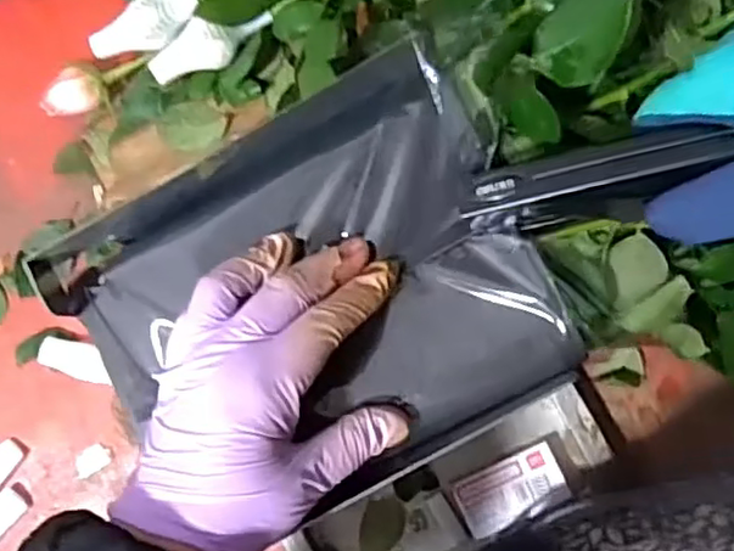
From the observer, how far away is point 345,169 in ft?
1.198

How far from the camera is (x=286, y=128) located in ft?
1.204

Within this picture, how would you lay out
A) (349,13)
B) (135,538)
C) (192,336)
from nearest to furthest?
(135,538)
(192,336)
(349,13)

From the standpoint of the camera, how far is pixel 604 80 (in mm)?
390

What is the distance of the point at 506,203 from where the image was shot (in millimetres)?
345

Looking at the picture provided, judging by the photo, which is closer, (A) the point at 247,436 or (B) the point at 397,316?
(A) the point at 247,436

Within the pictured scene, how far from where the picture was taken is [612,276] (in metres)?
0.371

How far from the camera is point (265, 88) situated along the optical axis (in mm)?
504

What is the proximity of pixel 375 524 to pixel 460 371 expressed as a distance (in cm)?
19.0

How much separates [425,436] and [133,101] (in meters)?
0.315

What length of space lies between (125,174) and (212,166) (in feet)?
0.614

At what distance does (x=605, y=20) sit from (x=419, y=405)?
181 millimetres

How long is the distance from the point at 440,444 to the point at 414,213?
4.26 inches

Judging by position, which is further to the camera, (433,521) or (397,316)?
(433,521)

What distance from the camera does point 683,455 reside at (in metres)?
0.488

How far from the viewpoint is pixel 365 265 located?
0.358 meters

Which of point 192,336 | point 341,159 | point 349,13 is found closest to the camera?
point 192,336

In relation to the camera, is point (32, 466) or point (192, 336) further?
point (32, 466)

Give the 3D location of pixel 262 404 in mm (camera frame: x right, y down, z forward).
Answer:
(-42, 52, 305)

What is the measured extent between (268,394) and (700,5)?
28.4cm

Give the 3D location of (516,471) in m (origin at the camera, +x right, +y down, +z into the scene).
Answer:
(0.093, 0.122, 0.482)

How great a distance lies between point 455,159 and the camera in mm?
363

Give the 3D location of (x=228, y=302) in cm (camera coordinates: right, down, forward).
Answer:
(-6.1, 1.2, 33.3)
